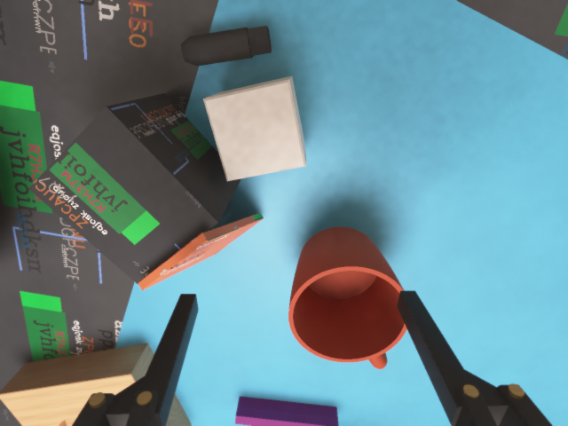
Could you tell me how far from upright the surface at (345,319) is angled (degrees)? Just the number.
6
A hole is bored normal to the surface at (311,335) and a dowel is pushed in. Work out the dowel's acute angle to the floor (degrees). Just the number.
3
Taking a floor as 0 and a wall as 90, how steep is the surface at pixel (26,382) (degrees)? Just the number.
90
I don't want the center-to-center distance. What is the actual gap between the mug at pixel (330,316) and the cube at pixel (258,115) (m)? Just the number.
0.056
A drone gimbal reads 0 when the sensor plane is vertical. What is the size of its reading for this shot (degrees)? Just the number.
66
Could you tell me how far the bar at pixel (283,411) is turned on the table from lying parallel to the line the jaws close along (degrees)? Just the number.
5
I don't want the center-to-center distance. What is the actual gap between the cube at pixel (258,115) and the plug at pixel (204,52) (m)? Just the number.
0.014
